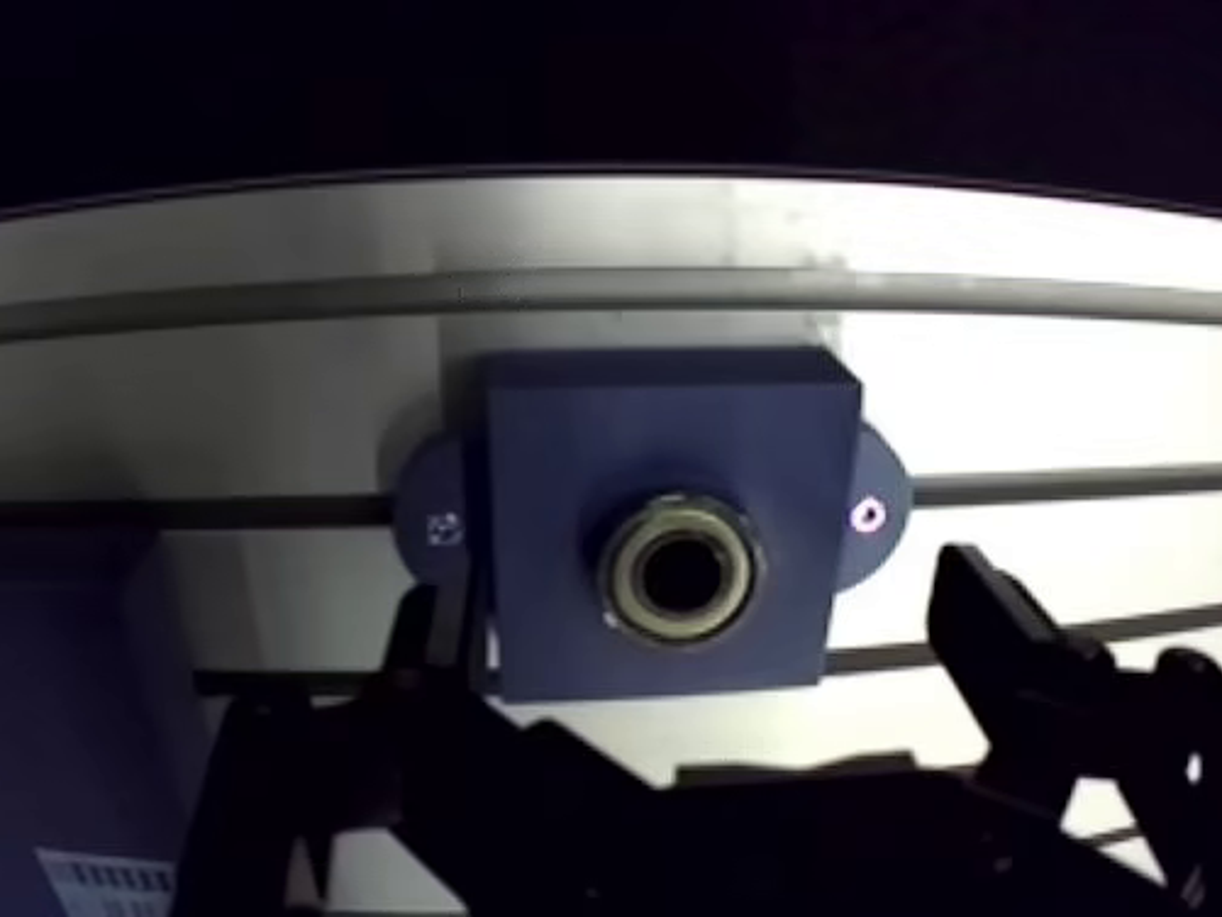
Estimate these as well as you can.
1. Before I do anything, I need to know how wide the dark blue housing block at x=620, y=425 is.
7.4 centimetres.
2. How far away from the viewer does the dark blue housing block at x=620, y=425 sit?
18.0 centimetres.
